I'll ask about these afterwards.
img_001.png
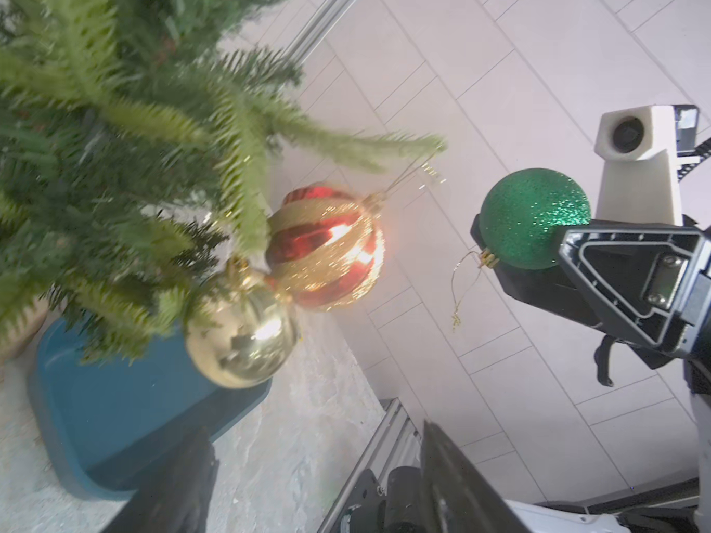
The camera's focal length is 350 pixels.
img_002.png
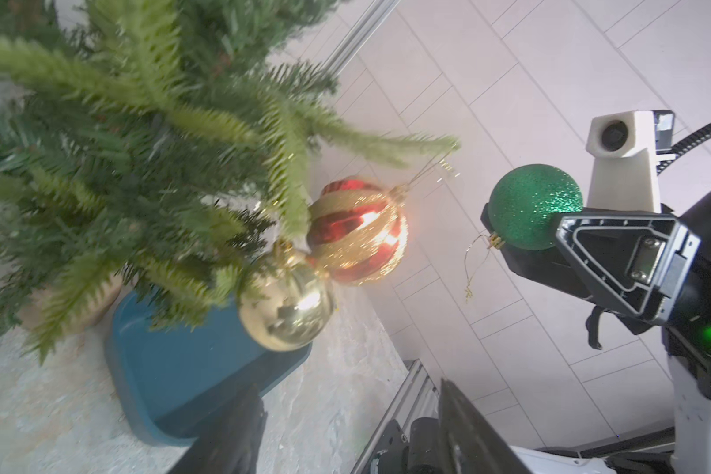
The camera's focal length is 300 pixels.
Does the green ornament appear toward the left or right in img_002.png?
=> right
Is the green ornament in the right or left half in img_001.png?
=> right
